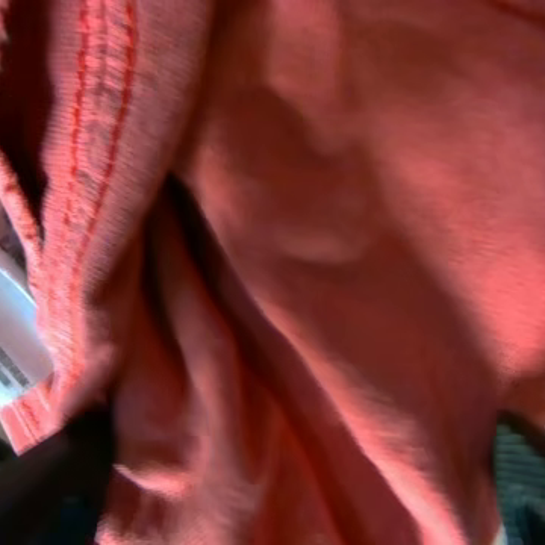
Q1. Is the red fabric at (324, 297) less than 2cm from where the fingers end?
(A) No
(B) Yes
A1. A

